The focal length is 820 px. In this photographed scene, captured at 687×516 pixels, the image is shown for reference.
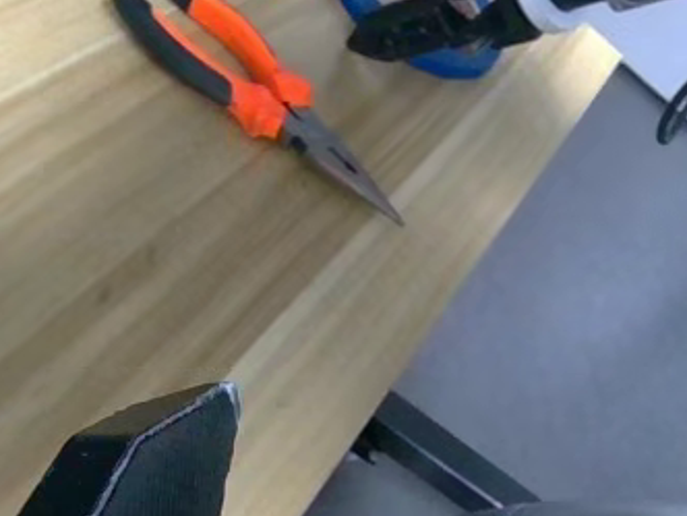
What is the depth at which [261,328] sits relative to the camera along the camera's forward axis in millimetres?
327

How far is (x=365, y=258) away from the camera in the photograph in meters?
0.372

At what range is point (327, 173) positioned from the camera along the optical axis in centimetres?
39.2

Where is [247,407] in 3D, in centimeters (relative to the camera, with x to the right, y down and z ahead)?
(-3.5, 5.6, 30.5)

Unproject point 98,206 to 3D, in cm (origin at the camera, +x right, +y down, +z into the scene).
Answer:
(-9.3, -1.9, 32.8)

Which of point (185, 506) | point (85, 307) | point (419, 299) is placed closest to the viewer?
point (185, 506)

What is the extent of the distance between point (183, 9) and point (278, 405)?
20.7 centimetres

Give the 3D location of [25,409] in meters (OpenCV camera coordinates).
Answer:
(-0.102, 0.049, 0.271)

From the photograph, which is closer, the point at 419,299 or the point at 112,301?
the point at 112,301

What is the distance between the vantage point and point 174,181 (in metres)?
0.351

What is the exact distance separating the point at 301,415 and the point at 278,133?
0.451 ft

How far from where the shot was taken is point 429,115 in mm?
453

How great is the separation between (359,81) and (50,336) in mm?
222

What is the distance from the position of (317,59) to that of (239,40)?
0.051m

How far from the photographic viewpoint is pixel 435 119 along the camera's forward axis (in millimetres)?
453

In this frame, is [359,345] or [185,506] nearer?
[185,506]

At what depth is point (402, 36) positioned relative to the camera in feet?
1.413

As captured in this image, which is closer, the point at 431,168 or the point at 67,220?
the point at 67,220

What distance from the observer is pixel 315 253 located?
1.183 feet

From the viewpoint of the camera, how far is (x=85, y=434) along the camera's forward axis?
0.267 feet

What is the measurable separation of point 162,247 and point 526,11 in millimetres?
200

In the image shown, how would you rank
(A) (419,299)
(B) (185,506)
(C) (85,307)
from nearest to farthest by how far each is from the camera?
(B) (185,506), (C) (85,307), (A) (419,299)

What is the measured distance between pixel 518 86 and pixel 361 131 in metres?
0.141
